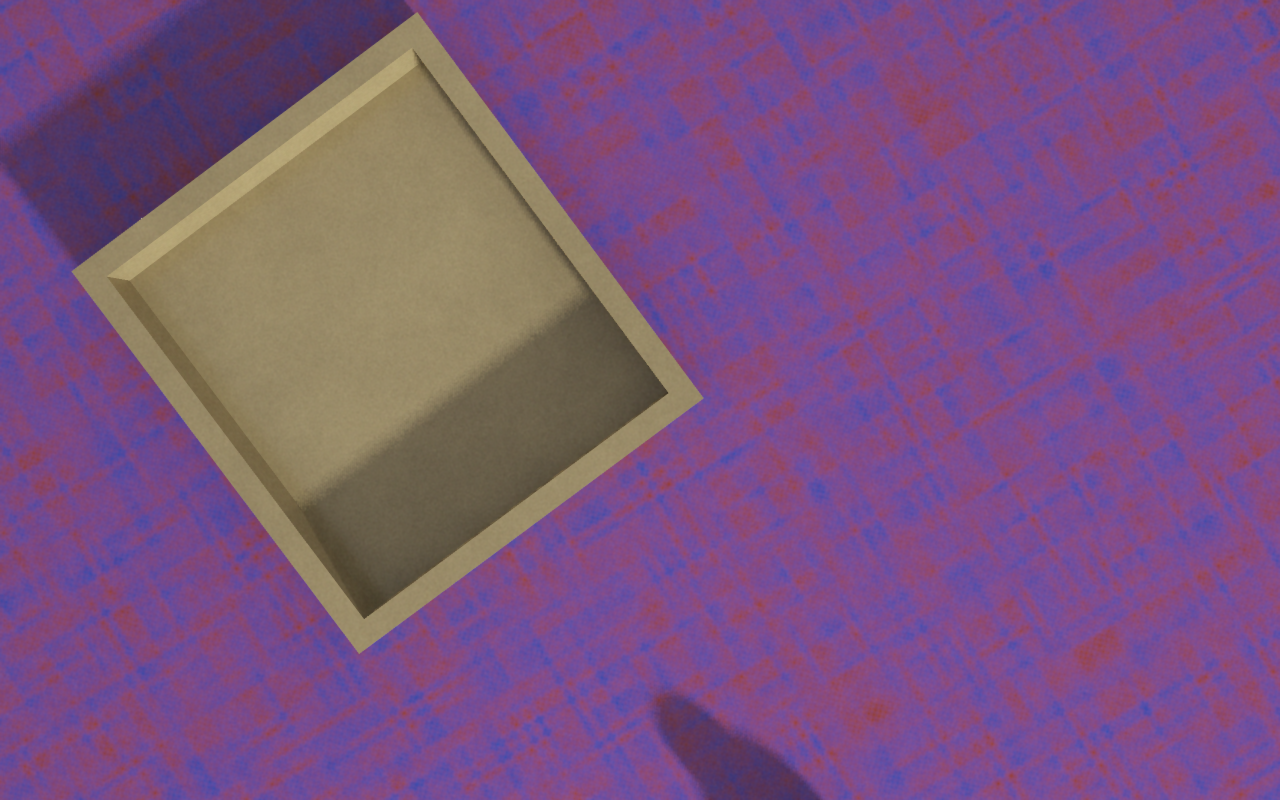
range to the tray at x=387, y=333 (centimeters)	32.1
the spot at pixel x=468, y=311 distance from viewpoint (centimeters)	32.1
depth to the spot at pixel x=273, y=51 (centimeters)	32.2
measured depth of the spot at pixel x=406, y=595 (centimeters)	30.9
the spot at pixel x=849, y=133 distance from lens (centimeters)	32.3
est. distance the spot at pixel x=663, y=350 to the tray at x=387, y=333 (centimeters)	6.9
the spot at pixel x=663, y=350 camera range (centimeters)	30.7
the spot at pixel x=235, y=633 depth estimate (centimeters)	32.6
